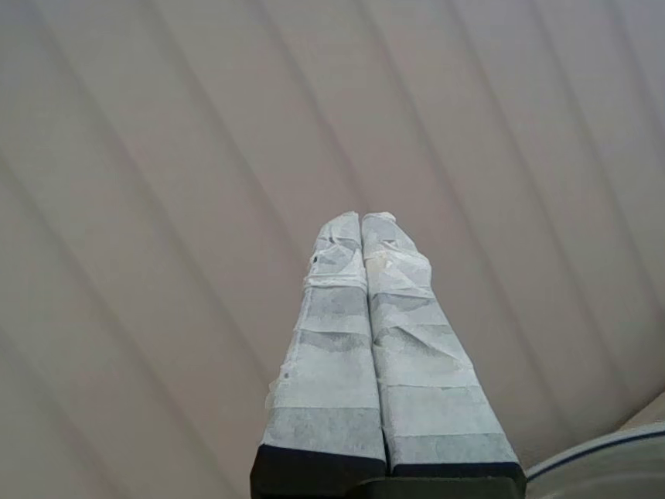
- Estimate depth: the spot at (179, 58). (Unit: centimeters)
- Around 34.3 cm.
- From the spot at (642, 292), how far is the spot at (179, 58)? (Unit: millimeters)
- Straight line: 455 mm.
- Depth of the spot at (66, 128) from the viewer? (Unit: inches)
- It's about 12.9 in away.
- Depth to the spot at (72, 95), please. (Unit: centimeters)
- Somewhere near 32.6 cm.
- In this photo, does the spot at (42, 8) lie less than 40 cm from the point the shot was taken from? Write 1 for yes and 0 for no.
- 1
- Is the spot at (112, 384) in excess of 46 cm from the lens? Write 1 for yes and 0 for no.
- 0
